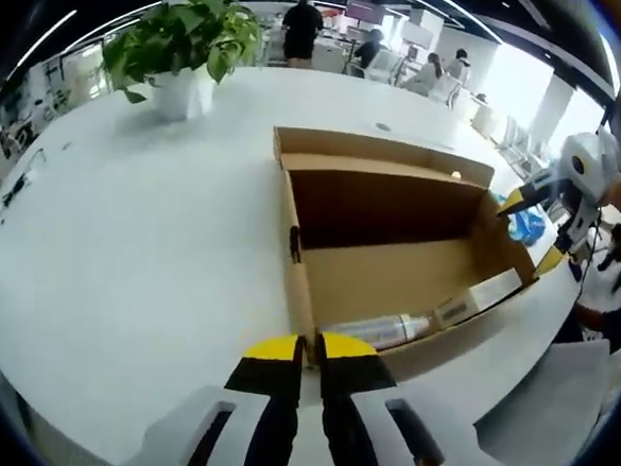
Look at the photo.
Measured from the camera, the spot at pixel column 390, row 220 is 0.256 m away.
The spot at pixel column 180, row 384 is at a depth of 0.139 m.
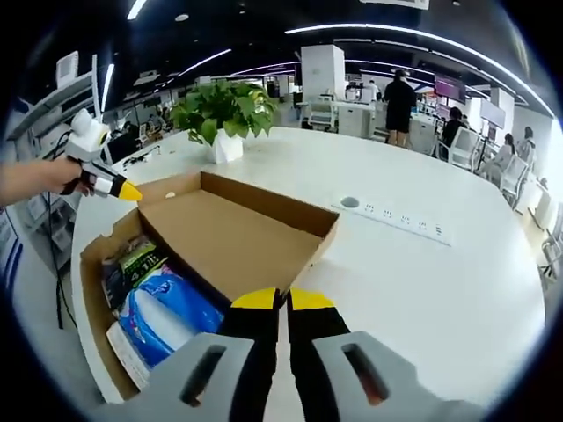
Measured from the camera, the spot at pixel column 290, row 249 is 0.209 m away.
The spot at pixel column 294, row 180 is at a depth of 0.478 m.
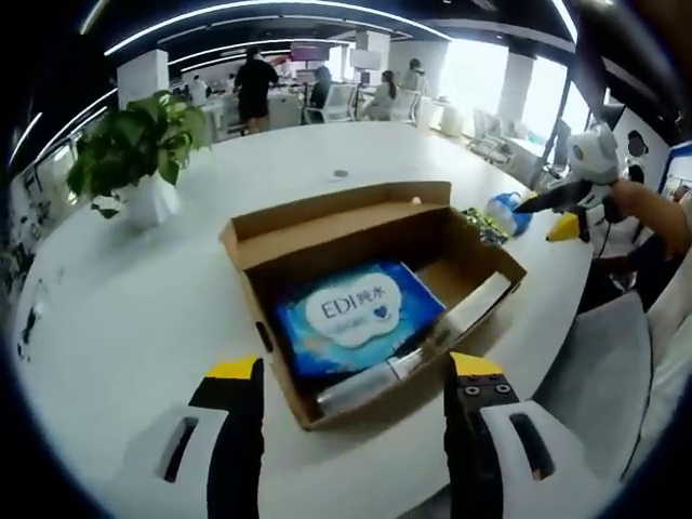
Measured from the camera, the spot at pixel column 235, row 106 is 2.109 m away.
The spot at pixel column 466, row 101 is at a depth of 3.488 m.
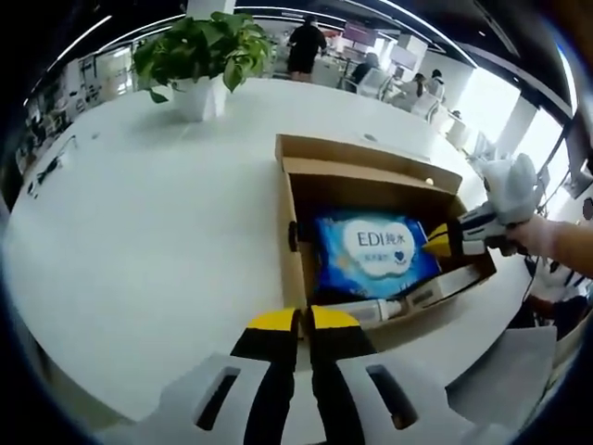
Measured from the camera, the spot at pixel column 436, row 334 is 0.195 m away.
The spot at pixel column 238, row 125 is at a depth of 0.419 m.
